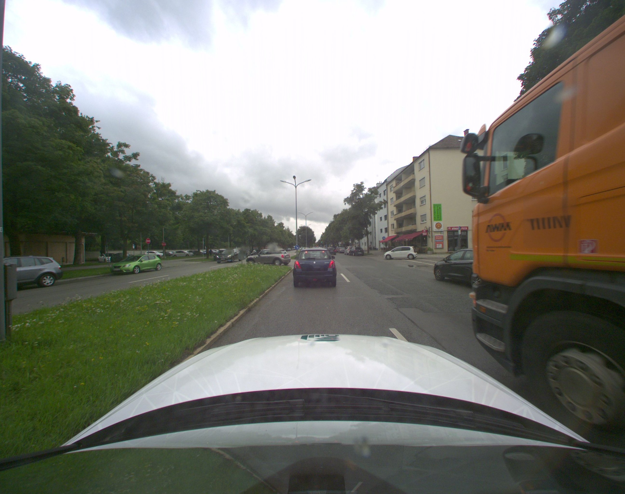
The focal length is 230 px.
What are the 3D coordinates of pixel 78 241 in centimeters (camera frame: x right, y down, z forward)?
(-2506, -39, 2462)

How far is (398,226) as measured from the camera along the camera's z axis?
154 ft

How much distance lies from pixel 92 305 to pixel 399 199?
4501 cm

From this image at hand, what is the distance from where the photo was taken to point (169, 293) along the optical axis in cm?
693

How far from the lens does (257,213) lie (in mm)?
61922

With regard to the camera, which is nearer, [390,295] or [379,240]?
[390,295]

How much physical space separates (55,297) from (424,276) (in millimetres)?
15541

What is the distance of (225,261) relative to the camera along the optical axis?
27768 mm

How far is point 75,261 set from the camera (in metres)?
24.3

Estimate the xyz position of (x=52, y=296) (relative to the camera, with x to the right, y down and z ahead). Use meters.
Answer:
(-9.90, 1.88, 8.75)

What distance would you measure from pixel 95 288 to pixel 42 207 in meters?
12.7

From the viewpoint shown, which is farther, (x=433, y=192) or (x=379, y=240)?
(x=379, y=240)

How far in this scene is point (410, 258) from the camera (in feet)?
83.6

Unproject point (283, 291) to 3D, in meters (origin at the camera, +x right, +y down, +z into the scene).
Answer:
(-1.17, 1.58, 8.18)

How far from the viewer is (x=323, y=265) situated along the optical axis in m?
8.74

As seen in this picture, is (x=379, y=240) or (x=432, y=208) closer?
(x=432, y=208)

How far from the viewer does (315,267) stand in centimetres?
871

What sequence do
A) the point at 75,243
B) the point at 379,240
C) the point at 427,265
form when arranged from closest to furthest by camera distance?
1. the point at 427,265
2. the point at 75,243
3. the point at 379,240

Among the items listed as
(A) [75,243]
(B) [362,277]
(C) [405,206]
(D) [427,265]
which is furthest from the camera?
(C) [405,206]

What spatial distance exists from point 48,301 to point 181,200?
42023 millimetres

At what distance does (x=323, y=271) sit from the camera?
28.6 feet

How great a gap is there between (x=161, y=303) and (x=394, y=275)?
10.3m

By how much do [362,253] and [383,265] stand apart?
18.5 m
